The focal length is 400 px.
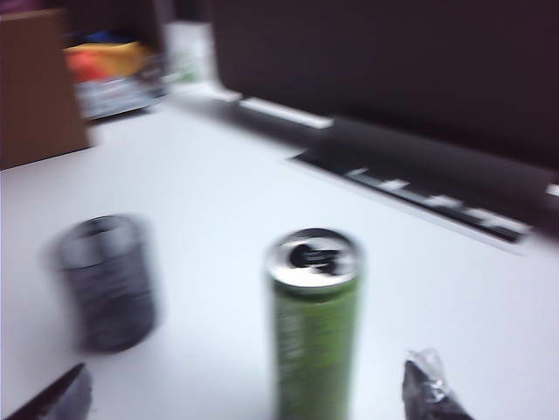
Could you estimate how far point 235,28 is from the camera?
83.1cm

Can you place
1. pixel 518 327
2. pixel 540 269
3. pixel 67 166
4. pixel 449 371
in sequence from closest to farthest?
pixel 449 371, pixel 518 327, pixel 540 269, pixel 67 166

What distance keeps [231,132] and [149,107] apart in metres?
0.295

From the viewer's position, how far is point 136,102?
915 millimetres

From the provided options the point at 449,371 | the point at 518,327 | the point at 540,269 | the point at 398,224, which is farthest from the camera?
the point at 398,224

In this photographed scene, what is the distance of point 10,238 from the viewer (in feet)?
1.721

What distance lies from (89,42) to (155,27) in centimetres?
18.2

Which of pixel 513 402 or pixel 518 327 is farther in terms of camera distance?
pixel 518 327

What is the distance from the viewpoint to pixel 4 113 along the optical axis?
67.1 cm

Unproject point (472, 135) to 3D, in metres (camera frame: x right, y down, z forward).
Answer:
(0.258, -0.101, 0.548)

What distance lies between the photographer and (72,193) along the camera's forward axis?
2.033ft

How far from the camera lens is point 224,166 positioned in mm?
669

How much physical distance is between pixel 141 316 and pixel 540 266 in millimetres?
403

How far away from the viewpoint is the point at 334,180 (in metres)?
0.603

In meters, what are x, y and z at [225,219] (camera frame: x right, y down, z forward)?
(-0.079, 0.014, 0.532)

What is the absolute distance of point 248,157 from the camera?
0.697 metres

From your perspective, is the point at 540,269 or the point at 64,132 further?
the point at 64,132

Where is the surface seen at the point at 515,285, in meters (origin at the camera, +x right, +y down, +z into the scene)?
(0.230, 0.076, 0.398)

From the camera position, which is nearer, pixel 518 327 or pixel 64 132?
pixel 518 327

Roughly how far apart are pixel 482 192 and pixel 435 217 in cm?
9.1

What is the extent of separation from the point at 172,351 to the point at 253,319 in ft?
0.254

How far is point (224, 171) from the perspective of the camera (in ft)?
2.142

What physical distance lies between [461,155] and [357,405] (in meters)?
0.376
